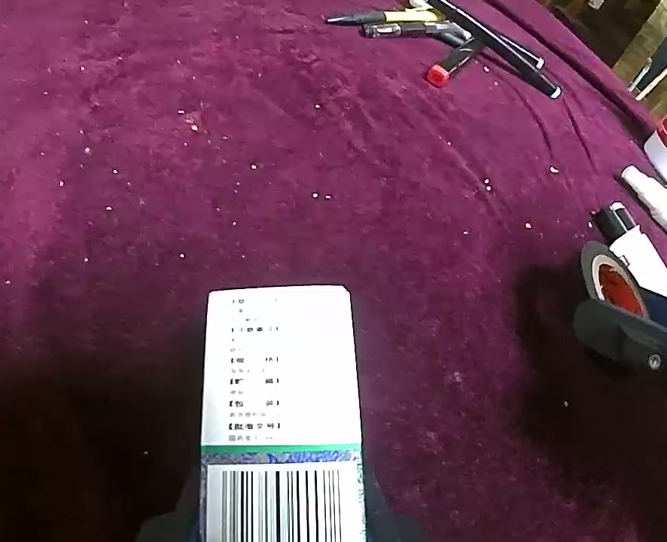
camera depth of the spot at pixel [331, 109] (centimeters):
24.2
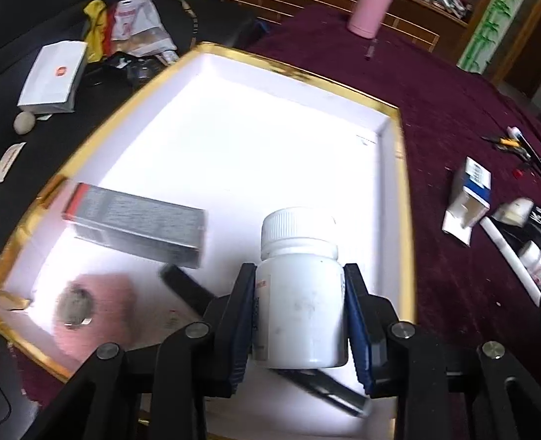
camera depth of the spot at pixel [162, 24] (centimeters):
93.1
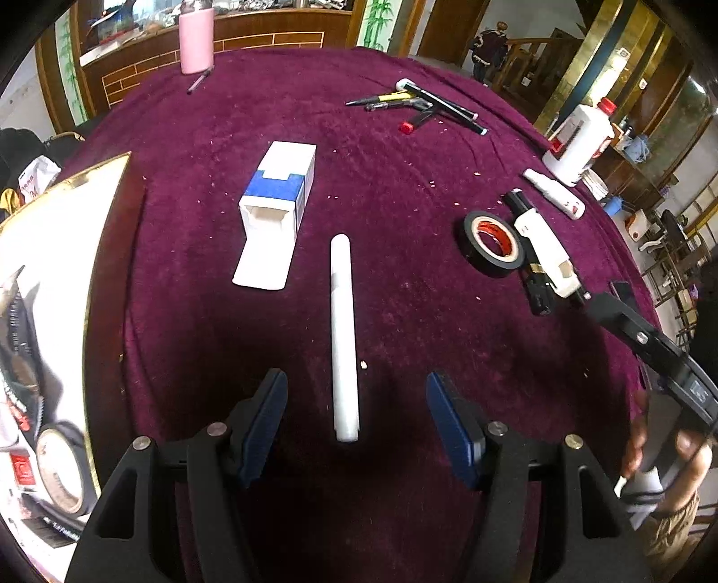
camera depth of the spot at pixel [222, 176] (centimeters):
20.2
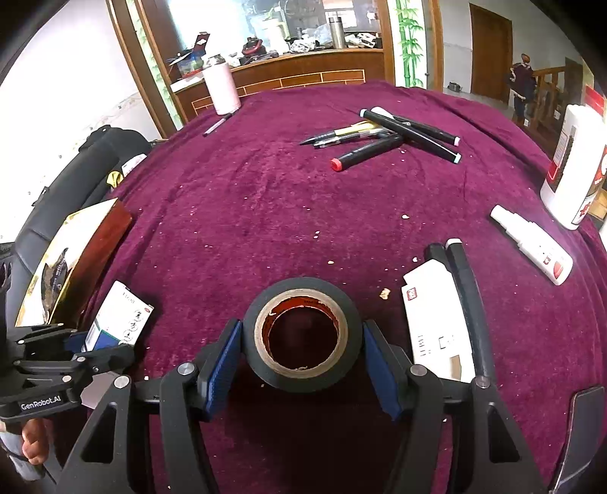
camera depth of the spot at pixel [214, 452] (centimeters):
10.5
